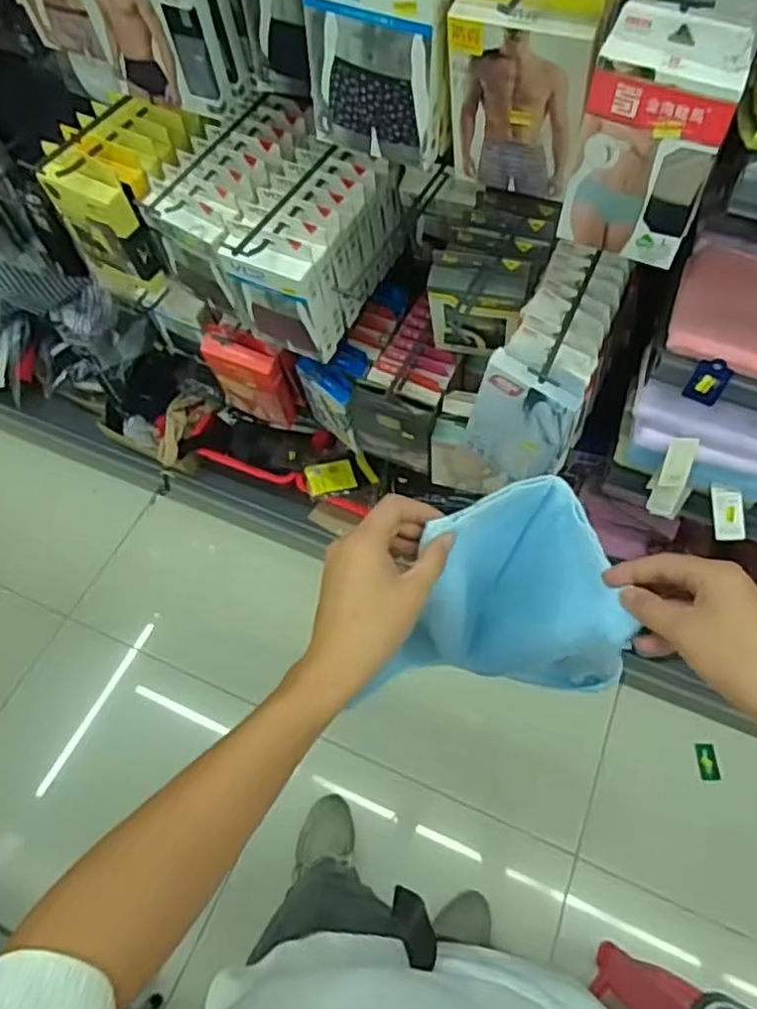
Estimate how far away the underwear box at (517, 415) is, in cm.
88.6
